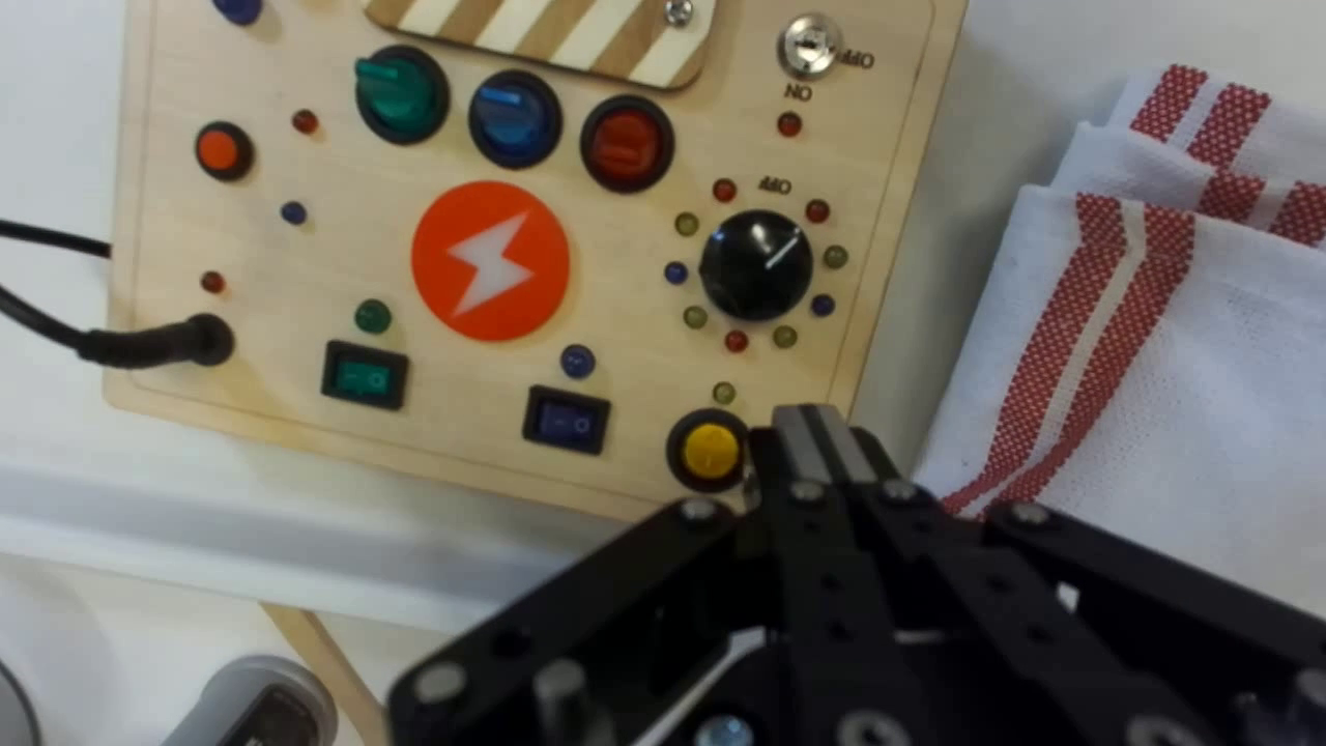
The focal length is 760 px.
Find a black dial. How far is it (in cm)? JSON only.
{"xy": [758, 264], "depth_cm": 17.7}
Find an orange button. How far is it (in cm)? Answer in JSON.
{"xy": [219, 149], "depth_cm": 18.6}
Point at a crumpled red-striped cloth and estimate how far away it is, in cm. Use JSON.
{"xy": [1159, 343], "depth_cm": 17.1}
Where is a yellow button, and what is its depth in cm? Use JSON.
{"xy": [712, 452], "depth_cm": 19.5}
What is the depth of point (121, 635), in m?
0.252
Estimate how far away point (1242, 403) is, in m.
0.158
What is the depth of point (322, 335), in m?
0.197
